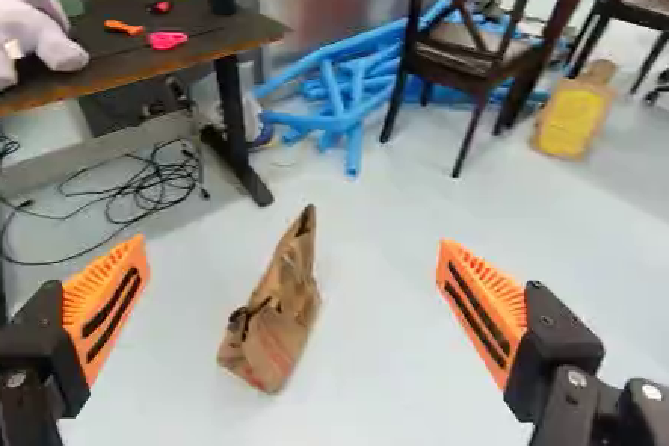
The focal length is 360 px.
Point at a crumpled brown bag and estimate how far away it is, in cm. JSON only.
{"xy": [275, 318], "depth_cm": 79.6}
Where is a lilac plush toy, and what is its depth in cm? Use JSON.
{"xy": [8, 29], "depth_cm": 71.2}
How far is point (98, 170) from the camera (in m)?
1.513
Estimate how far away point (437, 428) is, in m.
0.837
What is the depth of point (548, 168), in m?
1.544
